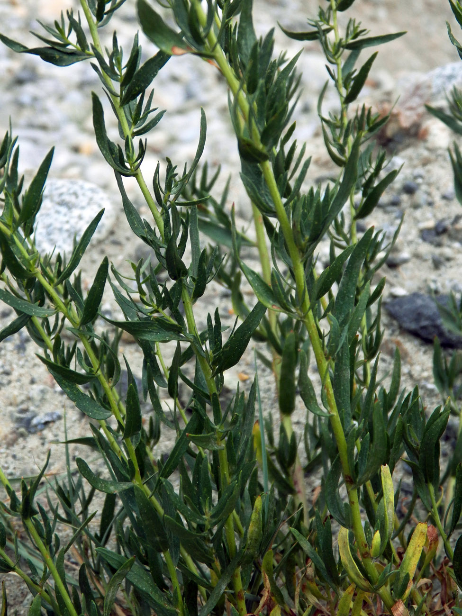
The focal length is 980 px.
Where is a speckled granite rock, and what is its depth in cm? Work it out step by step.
Position in the image: (71, 213)
Edge pixels: (35, 237), (104, 192)
Apparent size = √((104 − 35)² + (237 − 192)²) = 82 px
Real size ≈ 6.2 cm
Depth = focal length × real size ÷ apparent size = 980 × 6.2 ÷ 82 = 74.1 cm
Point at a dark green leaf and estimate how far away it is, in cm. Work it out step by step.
Position in the image: (350, 279)
Edge pixels: (340, 326), (369, 228)
Apparent size = √((369 − 340)² + (326 − 228)²) = 102 px
Real size ≈ 3.7 cm
Depth = focal length × real size ÷ apparent size = 980 × 3.7 ÷ 102 = 35.5 cm
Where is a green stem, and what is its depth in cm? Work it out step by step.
Position in the image: (439, 522)
Edge pixels: (427, 484), (451, 560)
Apparent size = √((451 − 427)² + (560 − 484)²) = 80 px
Real size ≈ 3.3 cm
Depth = focal length × real size ÷ apparent size = 980 × 3.3 ÷ 80 = 40.4 cm
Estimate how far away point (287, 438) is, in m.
0.469
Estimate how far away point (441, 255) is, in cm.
70.8
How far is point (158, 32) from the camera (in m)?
0.302
